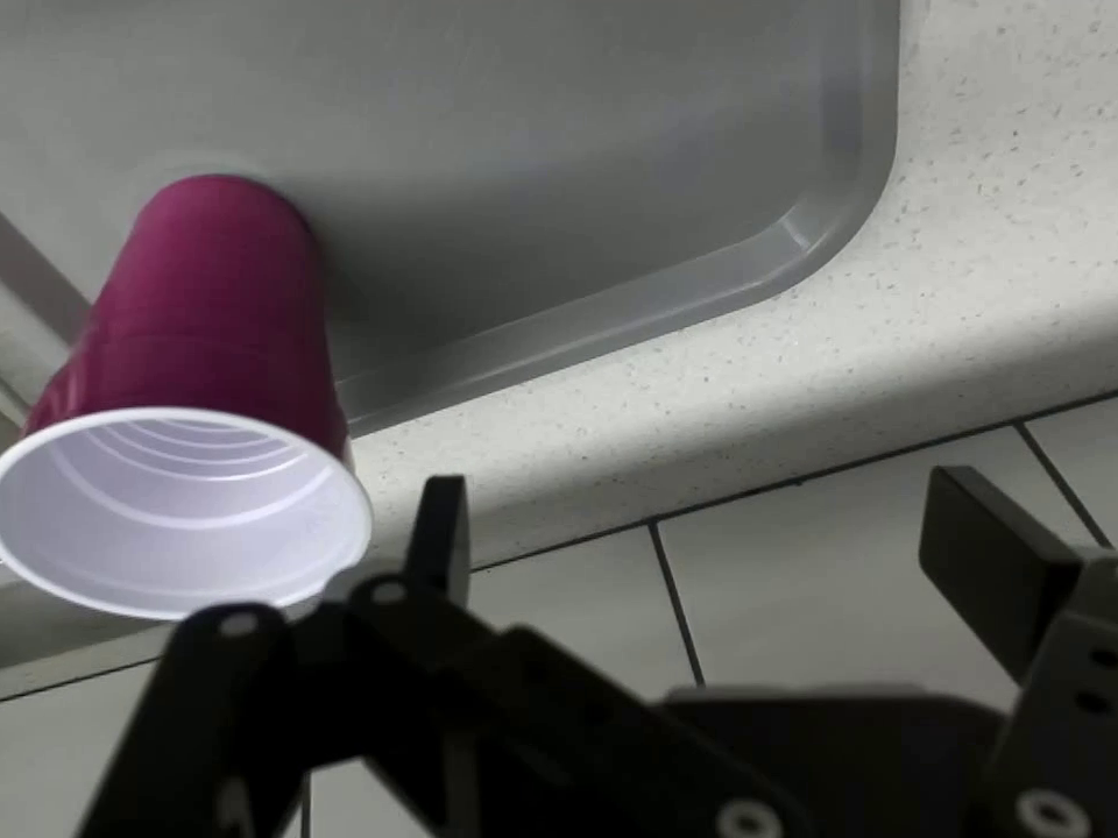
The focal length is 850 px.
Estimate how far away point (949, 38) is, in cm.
28.6
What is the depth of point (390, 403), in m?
0.350
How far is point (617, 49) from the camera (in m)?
0.267
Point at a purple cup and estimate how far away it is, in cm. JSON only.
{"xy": [174, 502], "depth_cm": 26.0}
